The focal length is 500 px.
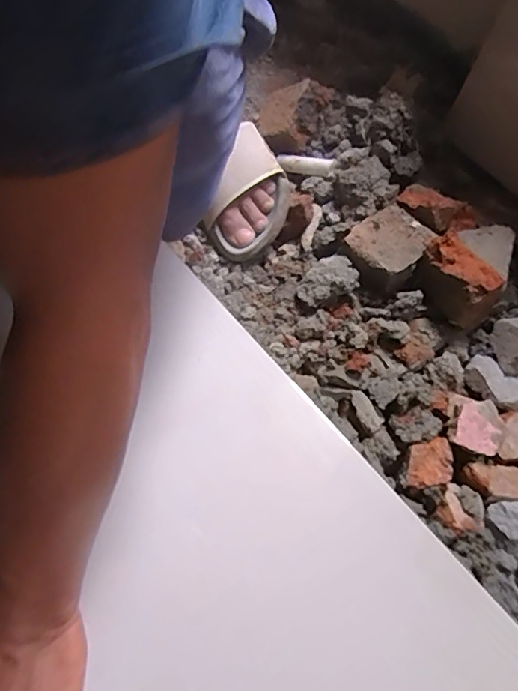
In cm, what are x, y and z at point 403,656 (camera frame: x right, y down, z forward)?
(10.5, 22.5, 36.0)

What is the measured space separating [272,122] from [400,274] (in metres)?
0.26

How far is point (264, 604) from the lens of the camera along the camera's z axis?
1.285 feet

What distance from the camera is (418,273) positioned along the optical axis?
1.801ft

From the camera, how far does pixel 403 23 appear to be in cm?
74.9

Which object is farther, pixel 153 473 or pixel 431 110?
pixel 431 110

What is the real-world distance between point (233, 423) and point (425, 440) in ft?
0.60

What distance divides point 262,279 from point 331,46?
451 millimetres

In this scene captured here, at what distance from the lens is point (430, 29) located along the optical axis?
734 millimetres

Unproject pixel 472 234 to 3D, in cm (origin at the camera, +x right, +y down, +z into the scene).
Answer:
(25.1, -13.1, 58.3)

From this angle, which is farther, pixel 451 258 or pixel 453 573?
pixel 451 258

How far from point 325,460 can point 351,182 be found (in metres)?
0.33

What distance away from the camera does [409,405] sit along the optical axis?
0.49m

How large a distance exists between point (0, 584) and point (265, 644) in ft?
0.66

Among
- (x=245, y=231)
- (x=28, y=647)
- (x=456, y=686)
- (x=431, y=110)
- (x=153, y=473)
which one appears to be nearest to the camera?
(x=28, y=647)

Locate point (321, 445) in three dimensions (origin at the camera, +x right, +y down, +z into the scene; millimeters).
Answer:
(54, 86, 428)

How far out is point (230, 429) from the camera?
0.44m

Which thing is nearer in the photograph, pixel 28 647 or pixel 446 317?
pixel 28 647

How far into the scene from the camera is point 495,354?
21.41 inches

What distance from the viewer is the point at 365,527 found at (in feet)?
1.32

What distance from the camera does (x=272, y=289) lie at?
1.866 feet

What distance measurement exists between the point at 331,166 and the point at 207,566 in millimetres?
472

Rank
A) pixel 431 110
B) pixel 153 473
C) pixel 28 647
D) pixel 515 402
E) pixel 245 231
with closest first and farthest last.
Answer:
pixel 28 647
pixel 153 473
pixel 515 402
pixel 245 231
pixel 431 110
